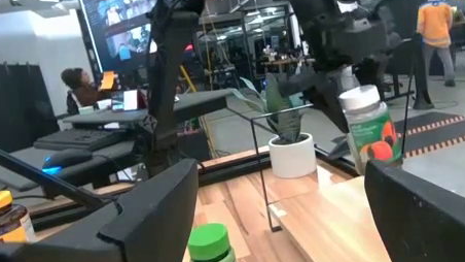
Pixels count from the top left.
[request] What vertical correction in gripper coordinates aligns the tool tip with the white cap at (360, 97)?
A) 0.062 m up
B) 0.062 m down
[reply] B)
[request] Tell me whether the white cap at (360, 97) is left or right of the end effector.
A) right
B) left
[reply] A)
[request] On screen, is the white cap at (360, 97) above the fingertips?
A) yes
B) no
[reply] A)
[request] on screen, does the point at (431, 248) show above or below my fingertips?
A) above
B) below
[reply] B)
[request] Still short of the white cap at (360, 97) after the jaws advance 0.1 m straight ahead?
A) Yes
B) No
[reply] A)
